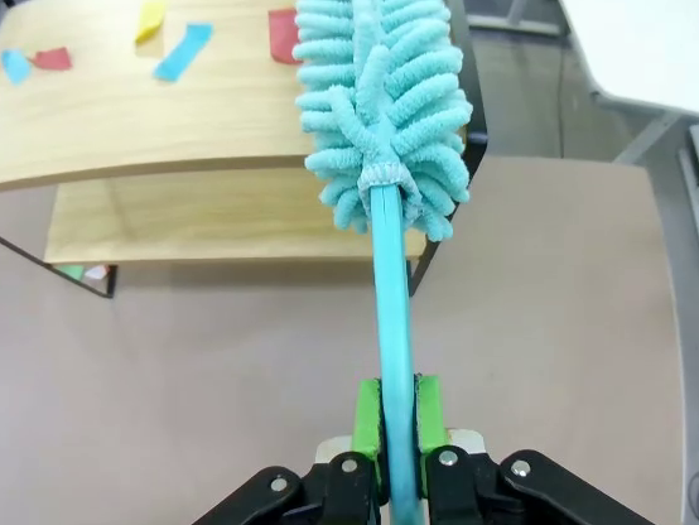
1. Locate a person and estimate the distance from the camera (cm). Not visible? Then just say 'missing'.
missing
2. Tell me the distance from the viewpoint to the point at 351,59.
It's roughly 14.3 centimetres from the lens.
